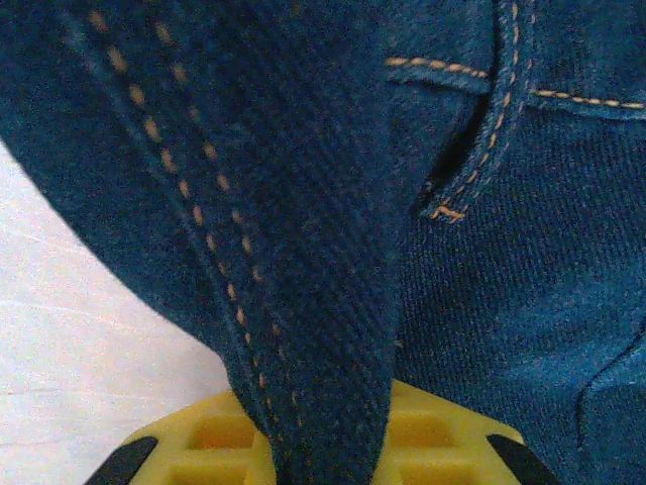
(1) I wonder if the spot at x=356, y=259 is further away from the camera than the spot at x=26, y=243.
Solution: No
(2) What is the Euclidean distance between the spot at x=26, y=243 and the spot at x=356, y=259, in cm?
Solution: About 10.4 centimetres
(3) Assess if the spot at x=578, y=143 is at a larger distance from the camera than the spot at x=280, y=400.
Solution: Yes
(4) Measure the spot at x=354, y=432 to the spot at x=280, y=400, straight line. In cm, please.
Solution: About 1.3 centimetres
(5) Please report the distance between the lens and the spot at x=188, y=385. In cm, please.
Solution: About 12.6 centimetres
